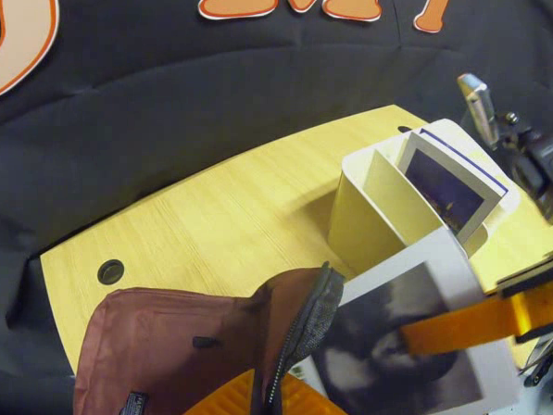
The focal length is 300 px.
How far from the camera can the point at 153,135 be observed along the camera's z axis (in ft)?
1.400

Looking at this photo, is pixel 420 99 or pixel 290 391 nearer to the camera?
pixel 290 391

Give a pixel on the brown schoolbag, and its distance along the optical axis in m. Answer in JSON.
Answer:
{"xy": [159, 355], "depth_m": 0.287}

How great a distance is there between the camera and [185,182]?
1.866 feet

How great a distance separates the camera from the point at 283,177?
1.926ft

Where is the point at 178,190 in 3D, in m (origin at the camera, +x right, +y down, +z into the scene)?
(-0.189, -0.042, 0.554)

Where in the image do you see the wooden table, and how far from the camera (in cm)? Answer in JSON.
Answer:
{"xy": [222, 215], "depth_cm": 51.2}

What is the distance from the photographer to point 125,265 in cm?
43.4

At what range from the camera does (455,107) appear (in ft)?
2.655

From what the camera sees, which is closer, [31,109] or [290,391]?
[290,391]

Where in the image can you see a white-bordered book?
(398, 371)

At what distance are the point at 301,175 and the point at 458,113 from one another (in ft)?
2.218

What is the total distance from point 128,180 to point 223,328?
12.63 inches

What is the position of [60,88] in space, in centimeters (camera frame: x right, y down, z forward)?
(-24.8, -17.8, 25.9)

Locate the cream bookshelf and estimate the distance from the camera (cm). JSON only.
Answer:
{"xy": [371, 206], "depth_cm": 32.2}

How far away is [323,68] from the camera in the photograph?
54.5 centimetres

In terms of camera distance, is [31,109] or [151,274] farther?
[151,274]

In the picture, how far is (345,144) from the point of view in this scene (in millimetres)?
685

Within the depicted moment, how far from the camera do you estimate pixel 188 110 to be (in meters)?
0.436

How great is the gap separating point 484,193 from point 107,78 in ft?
1.551

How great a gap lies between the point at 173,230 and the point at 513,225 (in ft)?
2.373
